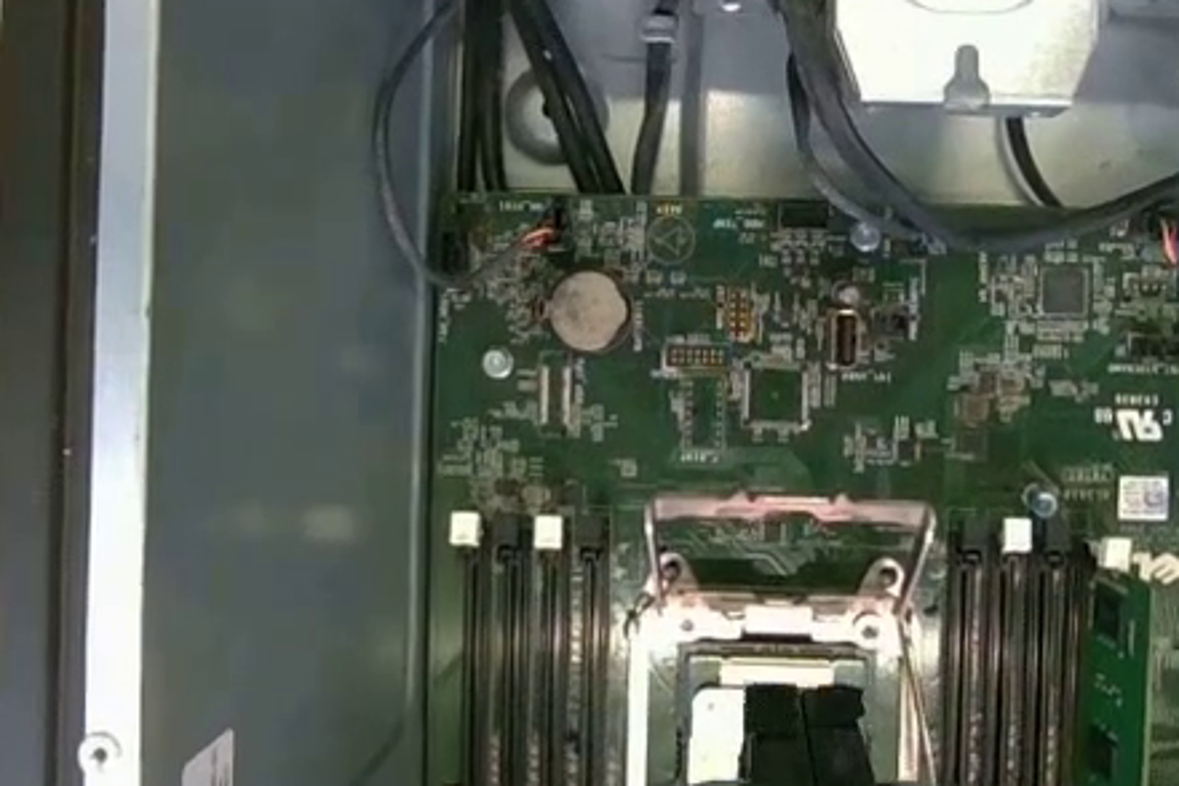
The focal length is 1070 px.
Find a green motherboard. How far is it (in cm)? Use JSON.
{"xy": [1078, 402], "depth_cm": 27.5}
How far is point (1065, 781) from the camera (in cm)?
27.1
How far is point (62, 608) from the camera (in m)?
0.13
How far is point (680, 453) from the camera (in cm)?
27.5
